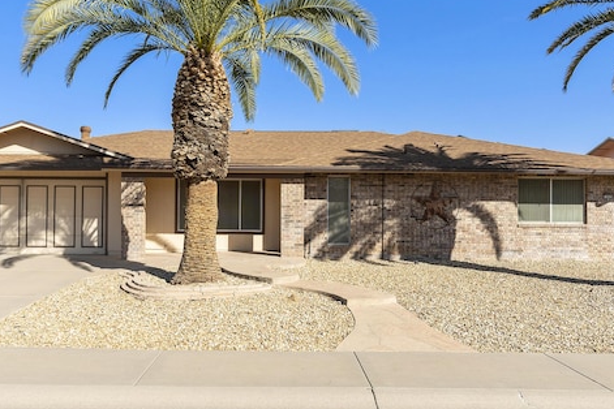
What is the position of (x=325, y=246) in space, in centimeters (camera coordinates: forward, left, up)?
(1527, -56, -136)

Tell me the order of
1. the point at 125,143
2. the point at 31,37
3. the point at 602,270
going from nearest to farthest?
the point at 31,37
the point at 602,270
the point at 125,143

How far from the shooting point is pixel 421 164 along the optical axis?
1533 cm

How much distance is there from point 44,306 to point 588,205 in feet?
52.6

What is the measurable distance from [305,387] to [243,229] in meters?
11.7

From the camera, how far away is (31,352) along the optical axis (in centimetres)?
557

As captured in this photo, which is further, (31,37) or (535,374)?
(31,37)

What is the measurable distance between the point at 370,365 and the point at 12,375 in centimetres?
392

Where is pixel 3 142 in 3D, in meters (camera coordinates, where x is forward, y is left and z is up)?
(15.98, 10.71, 2.19)

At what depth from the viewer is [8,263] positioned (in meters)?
12.8

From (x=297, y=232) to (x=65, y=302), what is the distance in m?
7.90

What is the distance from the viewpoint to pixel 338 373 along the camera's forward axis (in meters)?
5.18

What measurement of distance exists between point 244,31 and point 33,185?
32.4 ft

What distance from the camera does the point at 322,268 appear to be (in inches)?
517

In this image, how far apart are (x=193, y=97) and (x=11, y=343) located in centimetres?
552

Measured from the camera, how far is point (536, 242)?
52.2ft

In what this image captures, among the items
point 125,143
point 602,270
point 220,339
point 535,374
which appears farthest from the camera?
point 125,143

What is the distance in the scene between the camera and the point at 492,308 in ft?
28.5

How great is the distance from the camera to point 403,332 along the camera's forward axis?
22.6ft

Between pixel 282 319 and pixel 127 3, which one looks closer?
pixel 282 319

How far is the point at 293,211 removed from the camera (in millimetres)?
15024

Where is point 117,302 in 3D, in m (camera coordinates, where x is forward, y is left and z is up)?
(8.38, 3.45, -1.80)

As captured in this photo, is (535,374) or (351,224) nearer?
(535,374)
